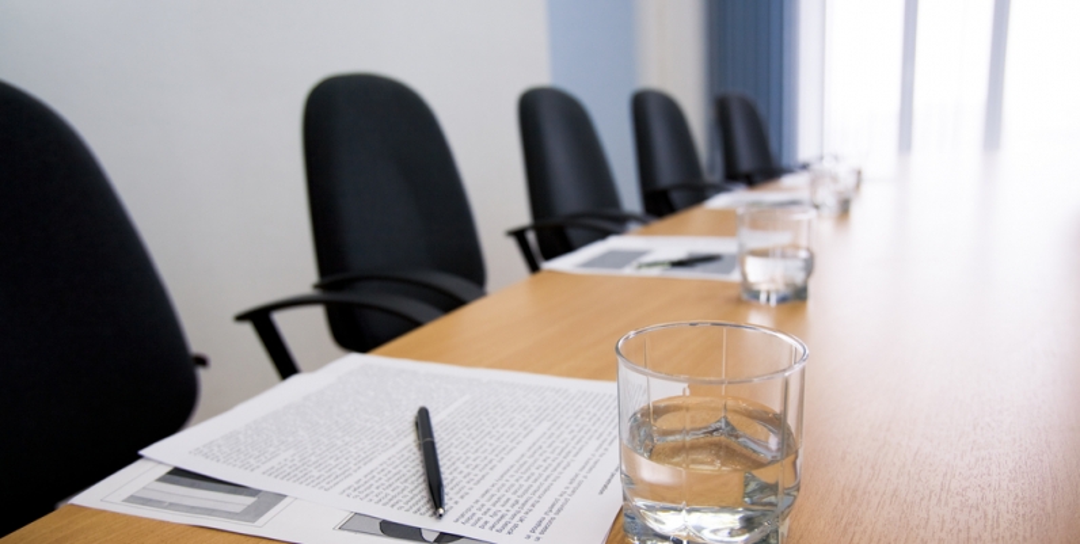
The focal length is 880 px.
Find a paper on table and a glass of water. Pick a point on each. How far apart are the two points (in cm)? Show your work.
Paper on table: pixel (651, 251), depth ≈ 123.2 cm
Glass of water: pixel (775, 253), depth ≈ 93.8 cm
Difference in the image plane ≈ 9.4 cm
Depth difference = 123.2 − 93.8 = 29.4 cm
Total distance = √(difference in the image plane² + depth difference²) = √(9.4² + 29.4²) = 30.9 cm
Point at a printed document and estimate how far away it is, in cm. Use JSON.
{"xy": [756, 198], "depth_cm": 178.3}
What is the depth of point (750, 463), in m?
0.530
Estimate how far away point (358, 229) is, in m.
1.260
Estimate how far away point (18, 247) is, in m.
0.861
